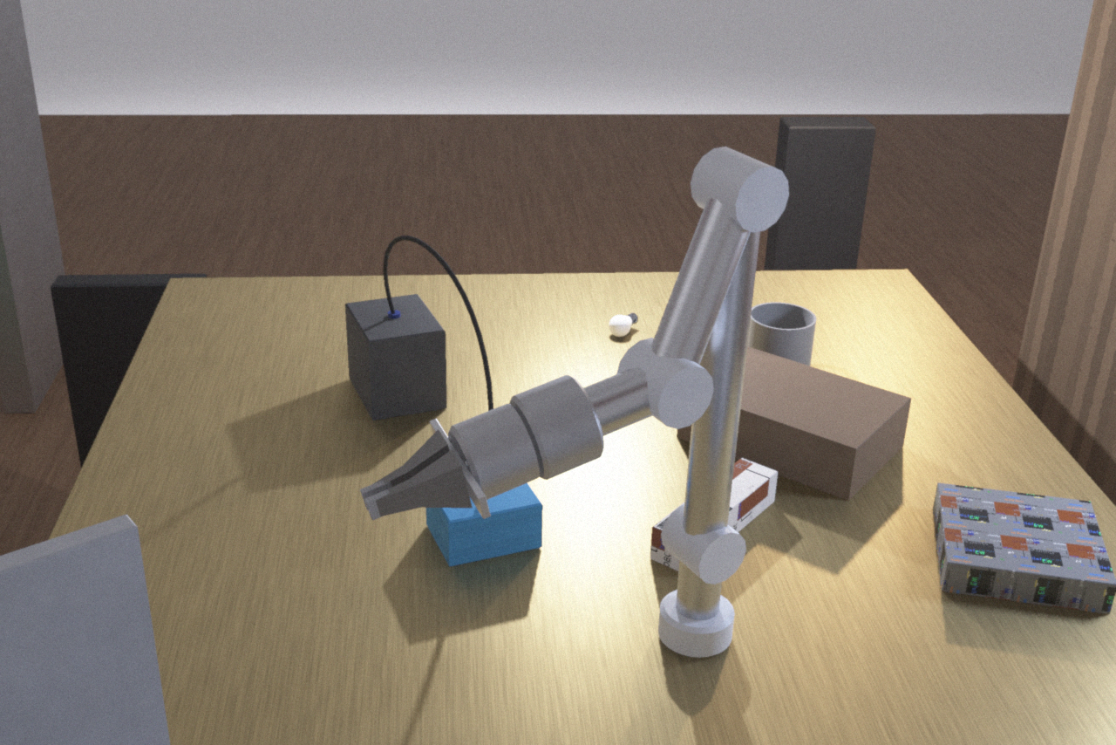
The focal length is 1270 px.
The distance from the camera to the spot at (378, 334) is 1.54 m.
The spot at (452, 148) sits 5.40 m from the camera.
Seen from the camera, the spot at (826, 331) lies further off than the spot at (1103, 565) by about 0.57 m.
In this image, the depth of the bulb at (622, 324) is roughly 1.79 m.
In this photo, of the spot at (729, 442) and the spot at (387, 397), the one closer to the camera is the spot at (729, 442).
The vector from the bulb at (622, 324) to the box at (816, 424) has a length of 0.41 m.
